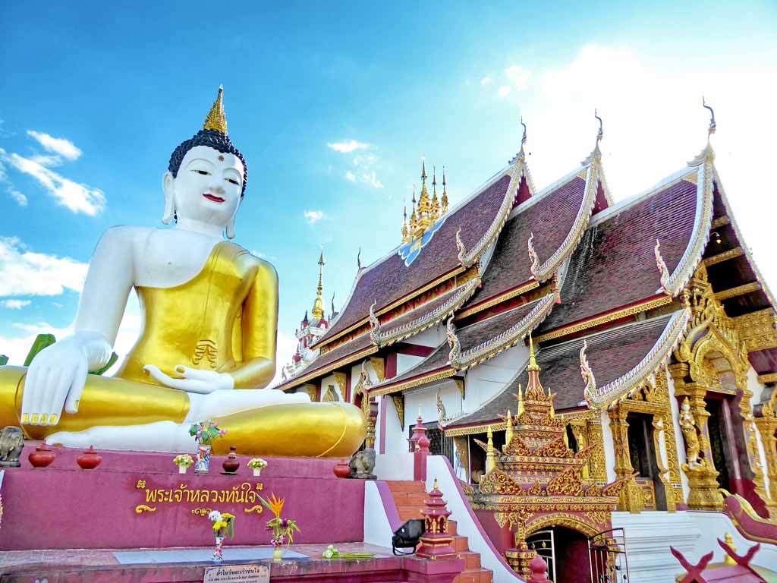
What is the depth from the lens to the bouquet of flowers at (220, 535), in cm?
319.3
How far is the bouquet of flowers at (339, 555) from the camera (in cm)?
344.5
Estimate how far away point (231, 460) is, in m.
3.953
